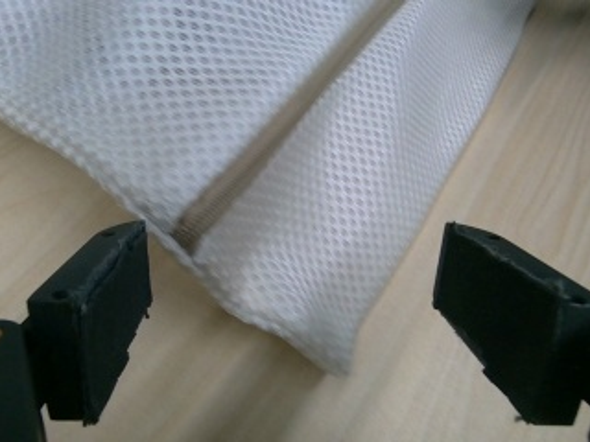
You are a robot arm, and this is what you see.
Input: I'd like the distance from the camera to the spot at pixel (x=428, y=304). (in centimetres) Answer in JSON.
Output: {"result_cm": 15.4}
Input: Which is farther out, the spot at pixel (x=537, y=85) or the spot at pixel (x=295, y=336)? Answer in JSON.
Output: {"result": "spot at pixel (x=537, y=85)"}
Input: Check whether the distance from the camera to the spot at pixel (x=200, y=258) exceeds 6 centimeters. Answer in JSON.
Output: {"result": true}
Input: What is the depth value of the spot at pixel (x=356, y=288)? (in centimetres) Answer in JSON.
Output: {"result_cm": 14.8}
